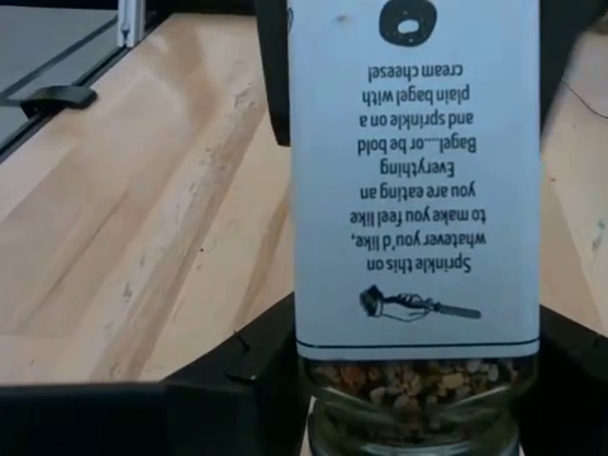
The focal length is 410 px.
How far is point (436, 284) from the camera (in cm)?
6.6
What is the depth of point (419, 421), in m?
0.068
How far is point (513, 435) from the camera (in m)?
0.073
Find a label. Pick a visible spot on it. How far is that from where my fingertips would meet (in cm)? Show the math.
Where the fingertips would meet: pixel (400, 300), depth ≈ 10.9 cm
Label: pixel (416, 95), depth ≈ 6.5 cm
Forward = object depth - fingertip depth = 6.5 - 10.9 = -4.4 cm
Right of the fingertips ≈ -0.2 cm
Down from the fingertips ≈ -4.0 cm
Distance = √(forward² + right² + down²) = √((-4.4)² + (-0.2)² + (-4.0)²) = 5.9 cm
